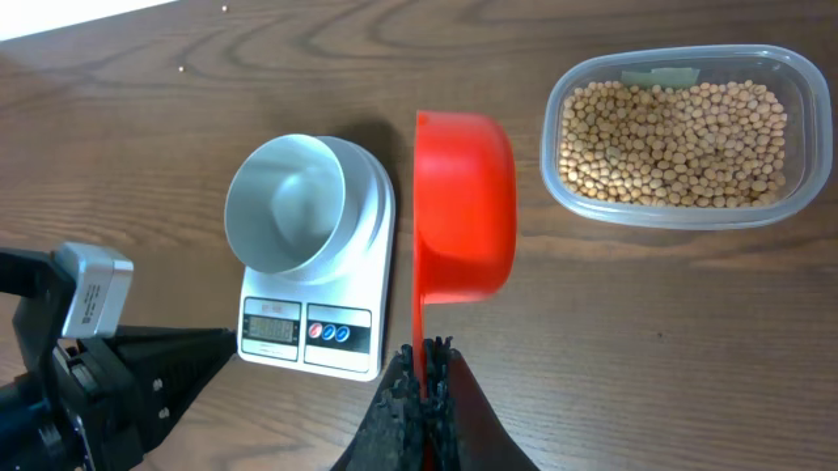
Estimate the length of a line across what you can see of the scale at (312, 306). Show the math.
Real size ~ 21.0 cm
Opposite edges: (295, 367), (317, 138)
Apparent size = sqrt((317 - 295)**2 + (367 - 138)**2) = 230 px
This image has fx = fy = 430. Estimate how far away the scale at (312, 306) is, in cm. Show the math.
Depth = focal length * real size / apparent size = 430 * 21.0 / 230 = 39.3 cm
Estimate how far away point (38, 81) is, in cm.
67.6
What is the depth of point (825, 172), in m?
0.237
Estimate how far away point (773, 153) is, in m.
0.270
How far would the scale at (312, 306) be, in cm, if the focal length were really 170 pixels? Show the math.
Depth = focal length * real size / apparent size = 170 * 21.0 / 230 = 15.5 cm
